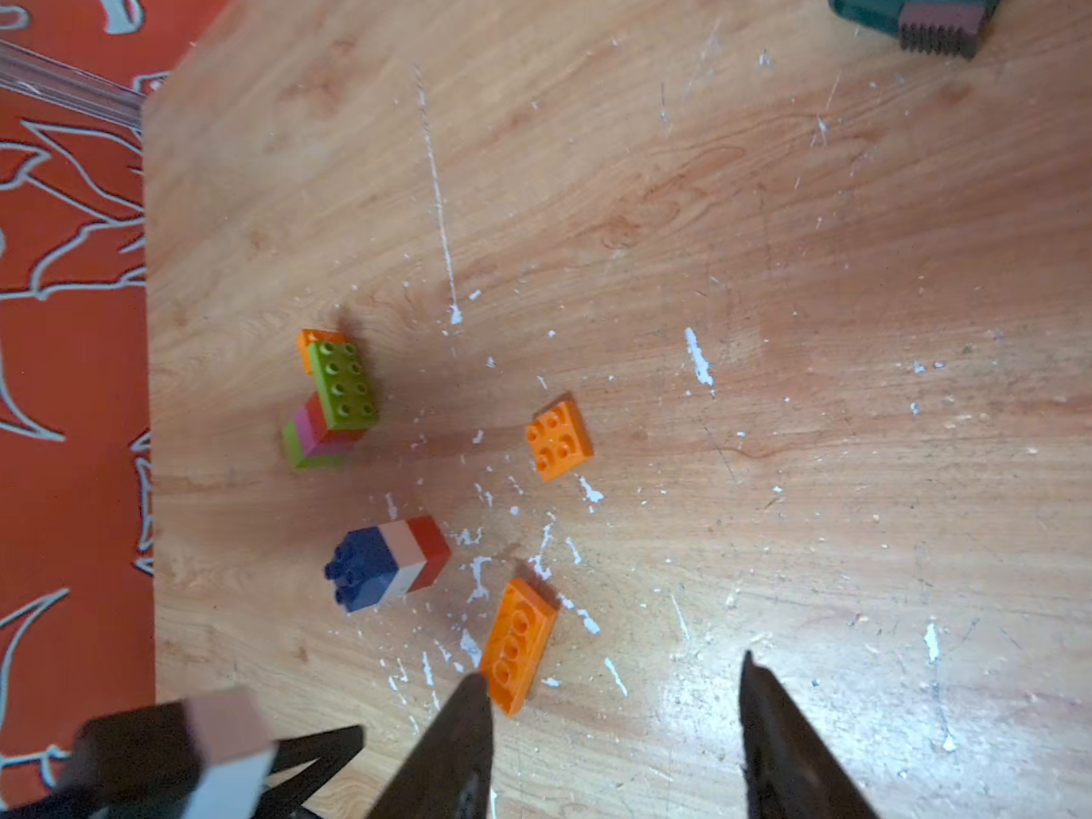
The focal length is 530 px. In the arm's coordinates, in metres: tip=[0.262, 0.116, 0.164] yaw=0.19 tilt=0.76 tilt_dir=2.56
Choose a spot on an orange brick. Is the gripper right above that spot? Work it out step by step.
Orange brick: pixel (555, 434)
Where the gripper would land: (825, 541)
Error right in the image ≈ -0.137 m
Error up in the image ≈ 0.038 m
Image right, in the arm's axes = (cos(yaw), sin(yaw)) = (cos(0.19), sin(0.19)) = (0.982, 0.189)
Image up, in the arm's axes = (-sin(yaw), cos(yaw)) = (-0.189, 0.982)
Move = error right × image right + error up × image up = -0.137 × (0.982, 0.189) + 0.038 × (-0.189, 0.982) = (-0.142, 0.011) m
Goal = tip + move = (0.262, 0.116) + (-0.142, 0.011) = (0.120, 0.127) m
Distance to move = √((-0.142)² + 0.011²) = 0.142 m
Lined up (within 0.02 m)? 0.142 ≥ 0.02, so no
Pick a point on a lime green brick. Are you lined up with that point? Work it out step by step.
Lime green brick: pixel (342, 381)
Where the gripper would land: (825, 541)
Error right in the image ≈ -0.328 m
Error up in the image ≈ 0.069 m
Image right, in the arm's axes = (cos(yaw), sin(yaw)) = (cos(0.19), sin(0.19)) = (0.982, 0.189)
Image up, in the arm's axes = (-sin(yaw), cos(yaw)) = (-0.189, 0.982)
Move = error right × image right + error up × image up = -0.328 × (0.982, 0.189) + 0.069 × (-0.189, 0.982) = (-0.335, 0.006) m
Goal = tip + move = (0.262, 0.116) + (-0.335, 0.006) = (-0.073, 0.122) m
Distance to move = √((-0.335)² + 0.006²) = 0.335 m
Lined up (within 0.02 m)? 0.335 ≥ 0.02, so no
